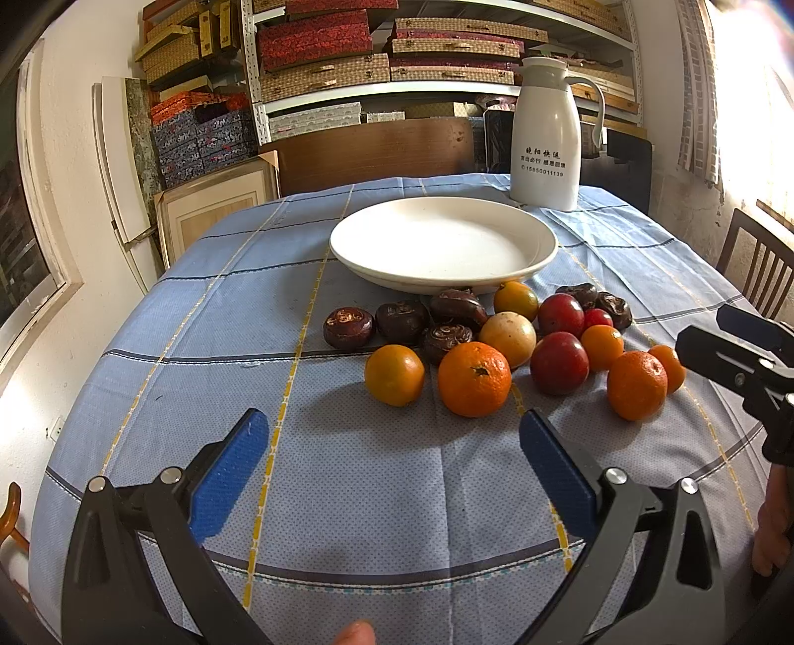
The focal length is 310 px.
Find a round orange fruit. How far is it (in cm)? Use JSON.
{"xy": [475, 379], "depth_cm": 15.9}
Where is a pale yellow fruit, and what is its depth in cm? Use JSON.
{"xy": [508, 332], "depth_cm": 19.3}
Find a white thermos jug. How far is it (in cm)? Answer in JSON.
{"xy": [547, 135], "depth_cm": 39.8}
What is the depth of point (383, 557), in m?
0.12
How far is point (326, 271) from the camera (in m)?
0.34
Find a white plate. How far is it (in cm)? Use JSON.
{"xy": [417, 245], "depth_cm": 35.7}
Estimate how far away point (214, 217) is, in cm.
109.8
